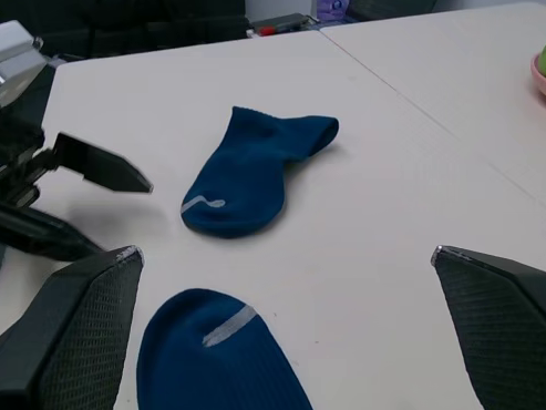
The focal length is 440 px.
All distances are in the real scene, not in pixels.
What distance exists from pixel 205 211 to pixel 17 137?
0.130 meters

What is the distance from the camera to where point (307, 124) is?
391 millimetres

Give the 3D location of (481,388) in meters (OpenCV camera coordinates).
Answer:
(0.040, 0.035, 0.083)

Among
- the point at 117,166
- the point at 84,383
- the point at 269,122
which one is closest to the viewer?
the point at 84,383

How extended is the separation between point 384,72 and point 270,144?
231mm

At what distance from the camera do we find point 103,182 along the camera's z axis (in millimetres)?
302

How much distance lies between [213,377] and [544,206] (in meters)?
0.264

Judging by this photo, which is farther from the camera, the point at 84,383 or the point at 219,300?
the point at 219,300

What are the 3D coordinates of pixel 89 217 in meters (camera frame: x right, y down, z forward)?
(-0.136, 0.010, 0.313)

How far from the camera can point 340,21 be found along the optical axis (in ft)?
3.601

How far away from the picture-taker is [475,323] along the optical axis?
0.086 m

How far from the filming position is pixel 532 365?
0.069 meters

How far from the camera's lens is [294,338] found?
236 millimetres

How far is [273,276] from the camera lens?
271 millimetres

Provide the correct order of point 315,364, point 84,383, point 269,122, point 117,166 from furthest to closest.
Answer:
1. point 269,122
2. point 117,166
3. point 315,364
4. point 84,383

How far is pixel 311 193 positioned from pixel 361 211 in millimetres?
42

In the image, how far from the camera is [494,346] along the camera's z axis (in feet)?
0.260

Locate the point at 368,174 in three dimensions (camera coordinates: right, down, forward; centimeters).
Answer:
(7.7, -2.4, 35.7)

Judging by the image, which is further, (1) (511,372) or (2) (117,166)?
(2) (117,166)

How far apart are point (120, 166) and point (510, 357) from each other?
27.0 cm

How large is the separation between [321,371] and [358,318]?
3.9cm

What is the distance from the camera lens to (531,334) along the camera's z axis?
70mm

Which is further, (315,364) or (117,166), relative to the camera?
(117,166)
